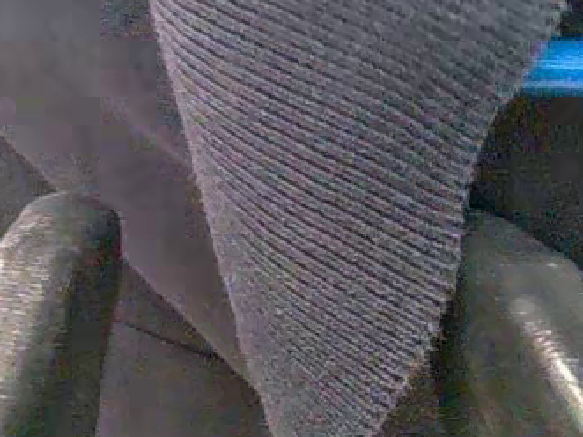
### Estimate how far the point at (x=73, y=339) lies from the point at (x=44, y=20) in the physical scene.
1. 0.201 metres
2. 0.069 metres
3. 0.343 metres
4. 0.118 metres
2

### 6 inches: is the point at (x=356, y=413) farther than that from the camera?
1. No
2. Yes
1

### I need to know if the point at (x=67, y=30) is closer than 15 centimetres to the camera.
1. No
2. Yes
2

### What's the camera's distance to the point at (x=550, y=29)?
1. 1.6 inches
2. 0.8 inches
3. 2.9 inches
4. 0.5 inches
3

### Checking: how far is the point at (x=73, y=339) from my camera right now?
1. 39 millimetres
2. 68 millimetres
2

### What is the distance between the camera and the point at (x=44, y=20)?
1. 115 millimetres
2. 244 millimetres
1

